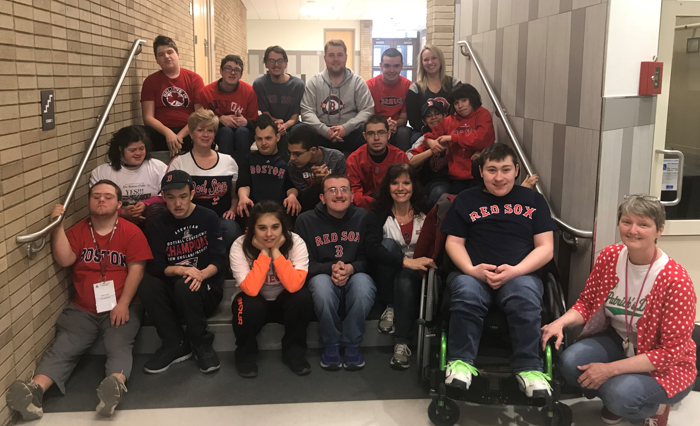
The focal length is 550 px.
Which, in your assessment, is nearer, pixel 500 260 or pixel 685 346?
pixel 685 346

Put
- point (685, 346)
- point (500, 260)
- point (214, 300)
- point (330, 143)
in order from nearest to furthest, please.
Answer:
point (685, 346)
point (500, 260)
point (214, 300)
point (330, 143)

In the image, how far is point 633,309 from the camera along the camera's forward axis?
2.37 m

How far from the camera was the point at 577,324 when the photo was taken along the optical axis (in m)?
2.51

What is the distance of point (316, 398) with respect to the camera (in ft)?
9.07

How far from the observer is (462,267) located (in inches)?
105

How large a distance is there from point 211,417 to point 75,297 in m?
1.15

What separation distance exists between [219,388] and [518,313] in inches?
60.7

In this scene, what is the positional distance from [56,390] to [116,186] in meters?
1.10

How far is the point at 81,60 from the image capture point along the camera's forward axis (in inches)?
134

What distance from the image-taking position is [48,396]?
108 inches

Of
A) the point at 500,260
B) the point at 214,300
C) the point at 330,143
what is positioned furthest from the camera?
the point at 330,143

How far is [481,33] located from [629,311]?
296 cm

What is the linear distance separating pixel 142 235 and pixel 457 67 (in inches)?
151

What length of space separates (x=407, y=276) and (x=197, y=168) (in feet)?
5.38

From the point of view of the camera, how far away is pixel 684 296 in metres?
2.22

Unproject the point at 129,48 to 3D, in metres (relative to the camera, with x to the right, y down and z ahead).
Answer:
(-1.72, -1.29, 4.34)

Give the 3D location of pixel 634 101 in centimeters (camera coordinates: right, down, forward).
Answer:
(142, -56, 277)

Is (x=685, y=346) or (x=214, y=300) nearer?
(x=685, y=346)

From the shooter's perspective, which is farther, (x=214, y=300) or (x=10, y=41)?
(x=214, y=300)

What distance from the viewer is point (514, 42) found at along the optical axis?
3883mm

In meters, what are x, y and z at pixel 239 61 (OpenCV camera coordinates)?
(-0.92, -1.27, 4.64)

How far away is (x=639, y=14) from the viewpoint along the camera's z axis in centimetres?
267
